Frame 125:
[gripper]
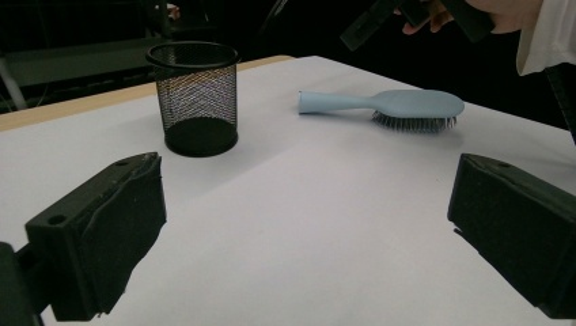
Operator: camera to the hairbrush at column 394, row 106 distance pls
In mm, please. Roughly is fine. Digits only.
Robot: 386
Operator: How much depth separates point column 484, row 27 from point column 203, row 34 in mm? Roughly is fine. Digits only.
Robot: 1559
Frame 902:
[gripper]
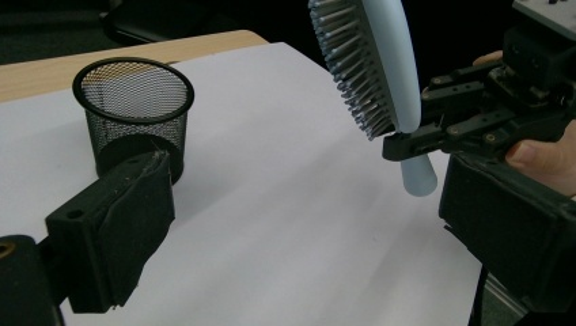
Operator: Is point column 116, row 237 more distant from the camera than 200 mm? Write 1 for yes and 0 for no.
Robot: 0
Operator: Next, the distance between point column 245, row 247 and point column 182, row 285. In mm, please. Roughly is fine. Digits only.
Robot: 64
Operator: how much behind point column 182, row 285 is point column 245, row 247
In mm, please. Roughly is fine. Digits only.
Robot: 40
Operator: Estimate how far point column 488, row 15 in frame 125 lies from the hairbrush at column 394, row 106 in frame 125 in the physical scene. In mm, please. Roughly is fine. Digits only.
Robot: 133
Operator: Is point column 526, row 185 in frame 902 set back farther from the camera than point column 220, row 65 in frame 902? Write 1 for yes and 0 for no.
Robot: 0
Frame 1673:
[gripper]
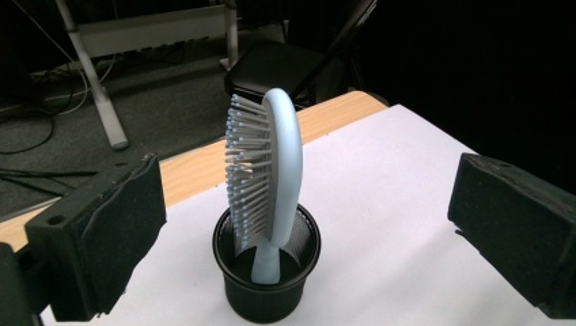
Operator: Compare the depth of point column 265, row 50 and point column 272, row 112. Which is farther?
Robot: point column 265, row 50
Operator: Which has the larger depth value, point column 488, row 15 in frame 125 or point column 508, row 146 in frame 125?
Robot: point column 508, row 146 in frame 125
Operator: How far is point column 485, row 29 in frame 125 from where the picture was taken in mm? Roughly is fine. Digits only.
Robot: 305
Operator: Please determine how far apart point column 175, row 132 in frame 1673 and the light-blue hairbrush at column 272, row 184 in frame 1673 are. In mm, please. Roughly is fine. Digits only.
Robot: 1341
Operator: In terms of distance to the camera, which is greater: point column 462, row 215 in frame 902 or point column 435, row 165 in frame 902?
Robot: point column 435, row 165 in frame 902
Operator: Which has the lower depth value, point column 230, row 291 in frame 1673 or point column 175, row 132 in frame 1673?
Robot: point column 230, row 291 in frame 1673
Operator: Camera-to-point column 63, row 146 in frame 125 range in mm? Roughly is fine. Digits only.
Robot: 309
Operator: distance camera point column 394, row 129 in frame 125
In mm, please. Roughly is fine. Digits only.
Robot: 411
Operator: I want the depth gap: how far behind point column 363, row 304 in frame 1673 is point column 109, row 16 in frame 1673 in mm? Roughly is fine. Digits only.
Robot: 1073
